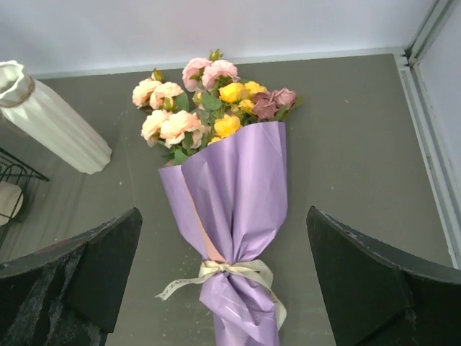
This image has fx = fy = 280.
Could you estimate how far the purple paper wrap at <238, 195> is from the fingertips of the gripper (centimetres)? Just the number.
27.7
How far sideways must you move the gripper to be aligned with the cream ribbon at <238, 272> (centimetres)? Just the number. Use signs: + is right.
1.5
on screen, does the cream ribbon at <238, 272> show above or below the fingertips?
below
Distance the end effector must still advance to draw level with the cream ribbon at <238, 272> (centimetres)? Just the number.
7.6
